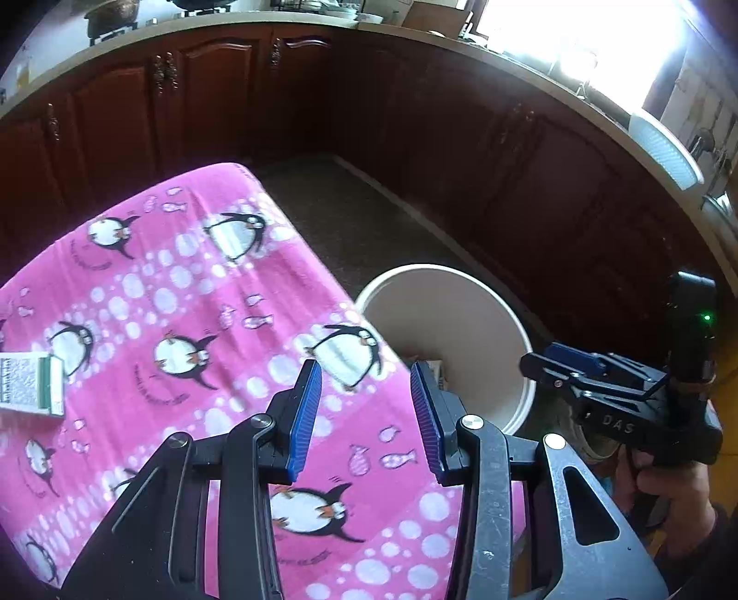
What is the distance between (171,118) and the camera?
2.172 ft

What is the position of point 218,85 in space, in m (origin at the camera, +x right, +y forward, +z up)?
(-0.526, 0.694, 0.779)

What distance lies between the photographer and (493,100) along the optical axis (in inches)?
26.69

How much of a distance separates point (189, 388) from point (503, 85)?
1.03 metres

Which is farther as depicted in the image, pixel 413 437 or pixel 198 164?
pixel 198 164

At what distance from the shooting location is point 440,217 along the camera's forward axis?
111.2 centimetres

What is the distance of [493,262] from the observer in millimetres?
1020

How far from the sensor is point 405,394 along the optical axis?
198 mm

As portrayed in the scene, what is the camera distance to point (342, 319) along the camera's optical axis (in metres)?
0.22

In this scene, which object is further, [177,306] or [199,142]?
[199,142]

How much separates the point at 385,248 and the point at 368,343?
91.6 centimetres

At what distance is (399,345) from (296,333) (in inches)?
13.98

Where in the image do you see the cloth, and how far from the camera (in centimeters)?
(184, 286), 20.0 centimeters

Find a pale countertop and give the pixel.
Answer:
(415,34)

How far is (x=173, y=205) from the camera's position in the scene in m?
0.21

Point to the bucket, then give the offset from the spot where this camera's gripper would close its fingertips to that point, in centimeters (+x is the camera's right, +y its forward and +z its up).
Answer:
(461, 314), offset (15.9, 32.2, 1.5)

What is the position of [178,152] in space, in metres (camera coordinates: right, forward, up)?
(-0.702, 0.789, 0.563)

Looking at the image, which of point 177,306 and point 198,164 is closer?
point 177,306

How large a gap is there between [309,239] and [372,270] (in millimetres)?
268

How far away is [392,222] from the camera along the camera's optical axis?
3.908 feet
